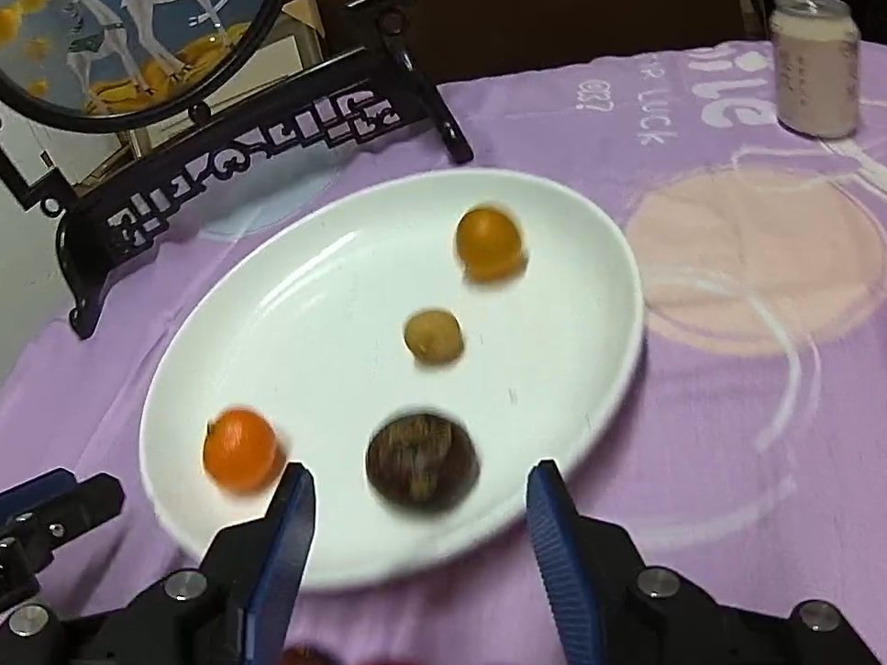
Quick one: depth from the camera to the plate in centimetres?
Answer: about 22.9 cm
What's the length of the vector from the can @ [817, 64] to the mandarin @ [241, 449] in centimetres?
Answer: about 39.5 cm
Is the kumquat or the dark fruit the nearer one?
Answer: the dark fruit
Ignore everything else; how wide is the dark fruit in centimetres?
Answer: about 4.2 cm
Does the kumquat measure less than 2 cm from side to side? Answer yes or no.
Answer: no
